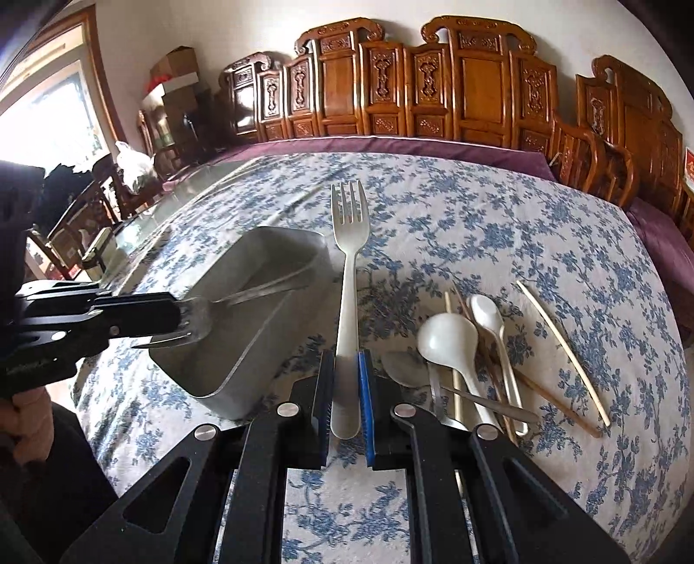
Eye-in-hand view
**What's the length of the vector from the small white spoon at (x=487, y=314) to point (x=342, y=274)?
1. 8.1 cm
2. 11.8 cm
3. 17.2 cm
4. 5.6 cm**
3.

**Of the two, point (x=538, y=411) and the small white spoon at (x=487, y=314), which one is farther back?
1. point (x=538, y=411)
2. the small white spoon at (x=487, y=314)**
2.

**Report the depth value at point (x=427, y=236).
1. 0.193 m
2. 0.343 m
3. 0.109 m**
2.

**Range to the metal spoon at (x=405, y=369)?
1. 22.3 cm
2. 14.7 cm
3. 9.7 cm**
1.

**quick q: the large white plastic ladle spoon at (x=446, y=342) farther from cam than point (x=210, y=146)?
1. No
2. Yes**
1.

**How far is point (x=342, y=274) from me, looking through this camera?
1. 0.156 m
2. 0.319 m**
2.

